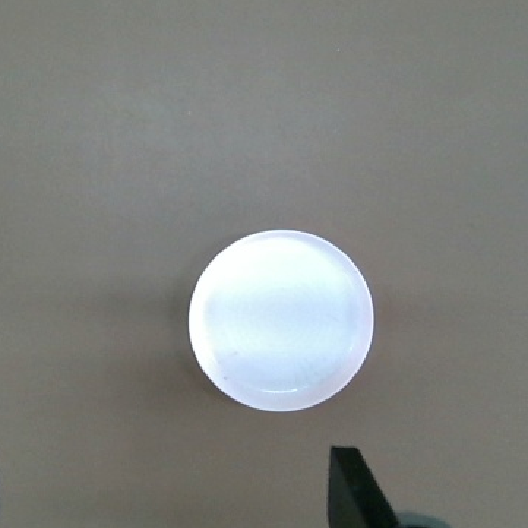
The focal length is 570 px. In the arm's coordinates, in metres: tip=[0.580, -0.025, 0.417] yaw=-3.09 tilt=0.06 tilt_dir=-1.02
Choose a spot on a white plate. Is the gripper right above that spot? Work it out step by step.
White plate: at (281, 319)
Going straight down, the gripper lands at: (203, 288)
Offset right in the image ≈ 0.079 m
Offset up in the image ≈ -0.034 m
Image right, in the arm's axes = (cos(yaw), sin(yaw)) = (cos(-3.09), sin(-3.09)) = (-0.999, -0.052)
Image up, in the arm's axes = (-sin(yaw), cos(yaw)) = (0.052, -0.999)
Move = offset right × image right + offset up × image up = 0.079 × (-0.999, -0.052) + (-0.034) × (0.052, -0.999) = (-0.081, 0.030) m
Goal = tip + move = (0.580, -0.025) + (-0.081, 0.030) = (0.499, 0.005) m
Length of the move = √((-0.081)² + 0.030²) = 0.086 m
Lined up (within 0.02 m)? 0.086 ≥ 0.02, so no
